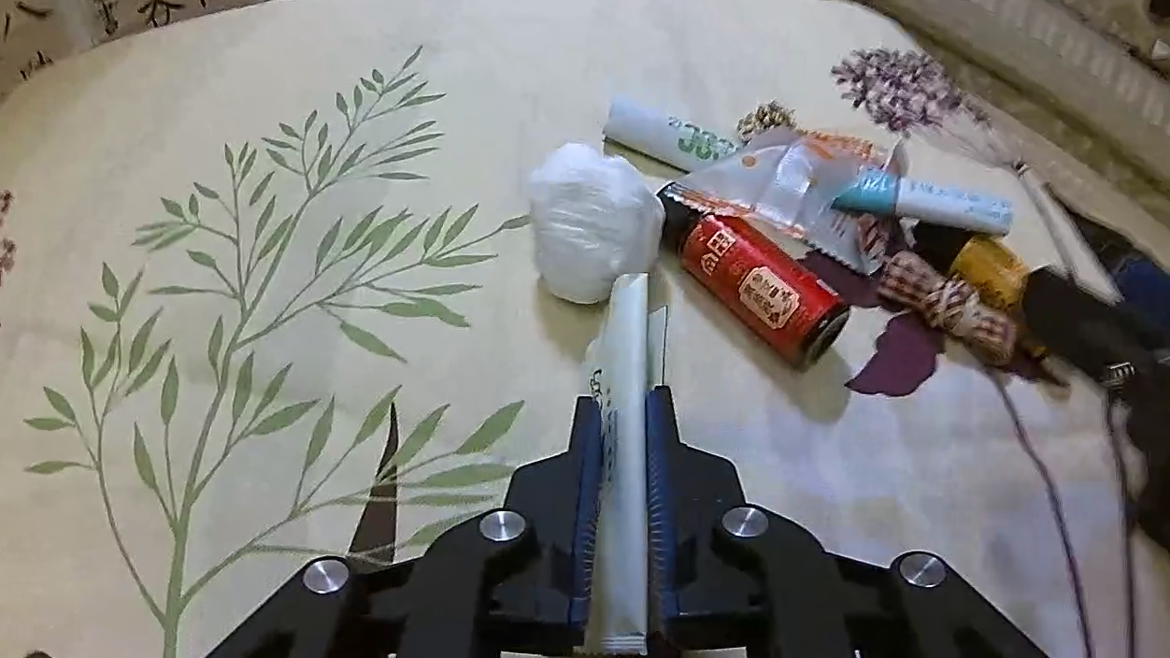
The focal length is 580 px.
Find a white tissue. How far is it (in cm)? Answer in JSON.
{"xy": [595, 220], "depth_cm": 15.4}
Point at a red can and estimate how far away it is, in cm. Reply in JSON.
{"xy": [777, 295], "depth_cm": 15.7}
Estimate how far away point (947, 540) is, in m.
0.128
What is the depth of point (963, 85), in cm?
129.6
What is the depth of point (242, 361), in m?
0.147
